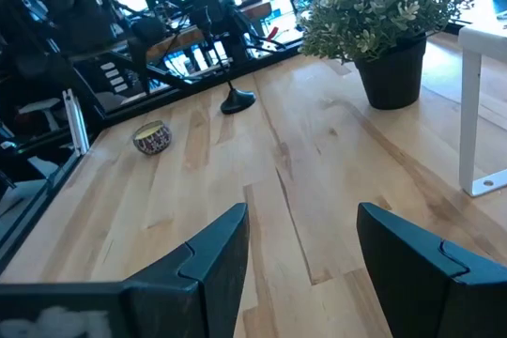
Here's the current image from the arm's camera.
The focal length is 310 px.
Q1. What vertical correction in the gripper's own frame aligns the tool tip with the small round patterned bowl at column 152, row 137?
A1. 0.072 m down

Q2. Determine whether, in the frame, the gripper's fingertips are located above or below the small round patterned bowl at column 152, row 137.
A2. below

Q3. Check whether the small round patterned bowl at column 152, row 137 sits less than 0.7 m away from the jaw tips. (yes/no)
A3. yes

